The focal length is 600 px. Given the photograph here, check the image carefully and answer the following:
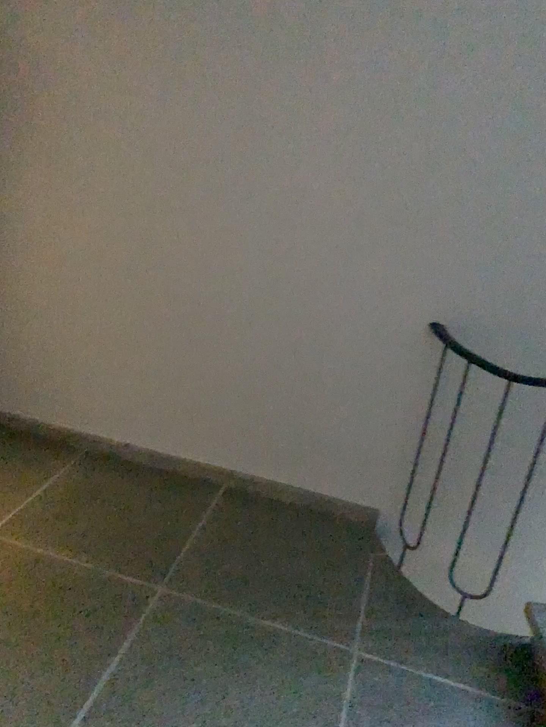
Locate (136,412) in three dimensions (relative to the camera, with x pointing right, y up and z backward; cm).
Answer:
(-60, -25, -269)

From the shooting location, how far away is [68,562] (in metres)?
2.11

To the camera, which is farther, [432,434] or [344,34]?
[432,434]

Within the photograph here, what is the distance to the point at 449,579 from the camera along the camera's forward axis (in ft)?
8.36

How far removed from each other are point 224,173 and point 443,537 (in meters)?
1.70

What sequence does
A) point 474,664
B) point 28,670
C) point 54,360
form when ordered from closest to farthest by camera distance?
point 28,670
point 474,664
point 54,360

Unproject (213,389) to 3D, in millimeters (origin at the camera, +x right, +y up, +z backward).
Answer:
(-248, -142, -2557)

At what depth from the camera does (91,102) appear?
229 centimetres

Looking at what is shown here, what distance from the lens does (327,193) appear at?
7.14ft

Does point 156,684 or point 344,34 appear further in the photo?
point 344,34

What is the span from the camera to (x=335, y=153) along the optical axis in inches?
83.4

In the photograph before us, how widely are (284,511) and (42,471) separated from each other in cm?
105

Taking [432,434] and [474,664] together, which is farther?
[432,434]

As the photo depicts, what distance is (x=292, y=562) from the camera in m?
2.27

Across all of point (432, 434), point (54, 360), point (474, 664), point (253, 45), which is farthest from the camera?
point (54, 360)

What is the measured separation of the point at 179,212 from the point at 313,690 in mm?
1706

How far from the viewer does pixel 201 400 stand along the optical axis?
259 cm

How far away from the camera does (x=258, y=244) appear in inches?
90.7

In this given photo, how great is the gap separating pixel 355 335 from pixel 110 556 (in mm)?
1213

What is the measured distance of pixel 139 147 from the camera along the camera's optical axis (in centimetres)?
229

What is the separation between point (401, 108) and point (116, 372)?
1.56m

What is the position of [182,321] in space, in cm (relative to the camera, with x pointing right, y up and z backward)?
(-37, 14, -249)

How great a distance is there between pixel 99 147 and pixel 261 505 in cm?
159
